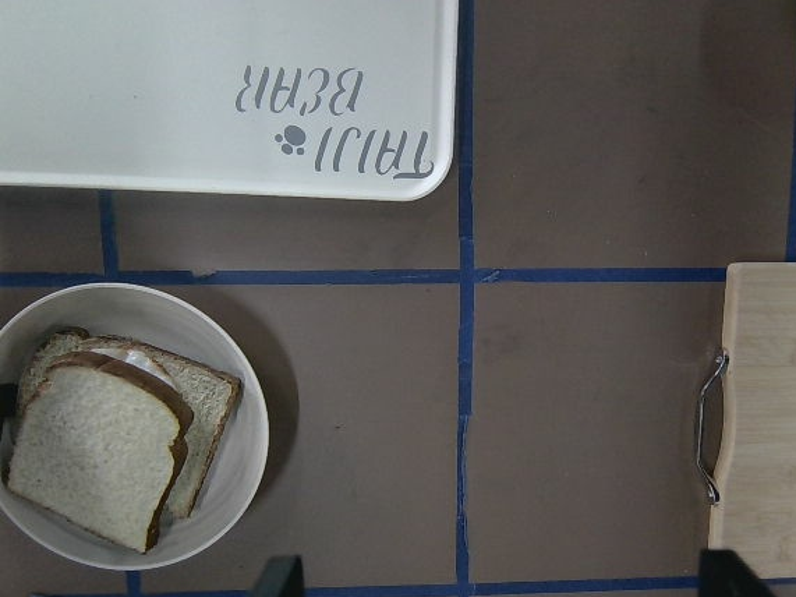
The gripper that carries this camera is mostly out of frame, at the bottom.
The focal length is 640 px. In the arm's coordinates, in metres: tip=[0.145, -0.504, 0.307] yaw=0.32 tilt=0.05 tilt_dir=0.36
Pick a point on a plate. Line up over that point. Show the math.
Plate: pixel (244, 473)
Spot straight below the gripper: (446, 375)
Error right in the image ≈ -0.144 m
Error up in the image ≈ -0.066 m
Image right, in the arm's axes = (cos(yaw), sin(yaw)) = (cos(0.32), sin(0.32)) = (0.949, 0.315)
Image up, in the arm's axes = (-sin(yaw), cos(yaw)) = (-0.315, 0.949)
Move = error right * image right + error up * image up = -0.144 * (0.949, 0.315) + (-0.066) * (-0.315, 0.949) = (-0.116, -0.108) m
Goal = tip + move = (0.145, -0.504) + (-0.116, -0.108) = (0.029, -0.612) m
Length of the move = sqrt((-0.116)^2 + (-0.108)^2) = 0.158 m
Lined up to begin with (within 0.02 m)? 0.158 >= 0.02, so no
